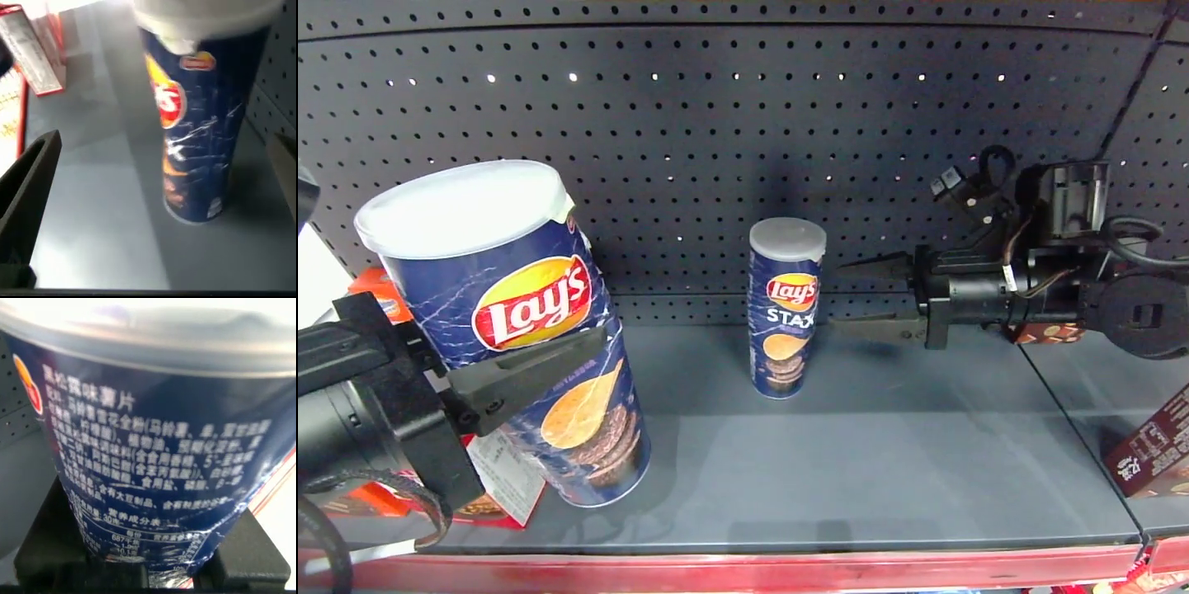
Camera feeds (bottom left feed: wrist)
sensor-to-point (x=7, y=392) distance:
32.3 cm
closer one (point (x=36, y=483), point (x=20, y=534)):
point (x=20, y=534)
estimated depth of point (x=3, y=443):
36.0 cm
